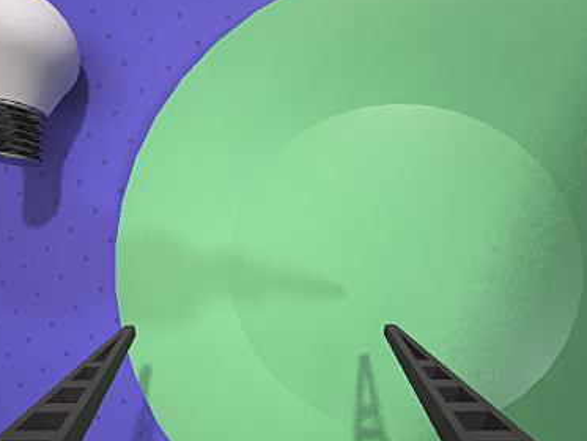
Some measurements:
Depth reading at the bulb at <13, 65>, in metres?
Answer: 0.131 meters.
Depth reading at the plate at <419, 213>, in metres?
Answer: 0.141 meters.
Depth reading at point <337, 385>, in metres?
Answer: 0.137 meters.
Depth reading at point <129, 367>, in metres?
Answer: 0.153 meters.
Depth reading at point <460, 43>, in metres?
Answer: 0.138 meters.
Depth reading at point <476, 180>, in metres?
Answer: 0.140 meters.
